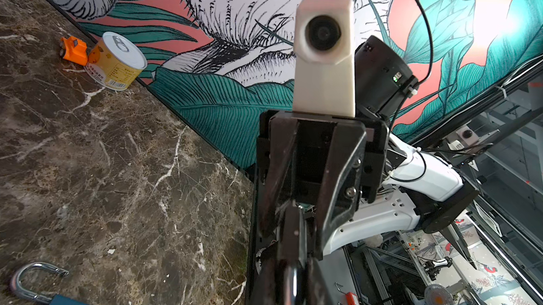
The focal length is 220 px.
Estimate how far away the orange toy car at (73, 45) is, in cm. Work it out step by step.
Real span ≈ 4.2 cm
Edge pixels: (73, 36), (74, 62)
Span in the image = √((74 − 73)² + (62 − 36)²) = 26 px
Depth = focal length × real span / span in the image = 220 × 4.2 / 26 = 35.5 cm
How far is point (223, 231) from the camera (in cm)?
44.8
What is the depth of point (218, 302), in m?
0.354
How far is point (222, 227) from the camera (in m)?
0.452
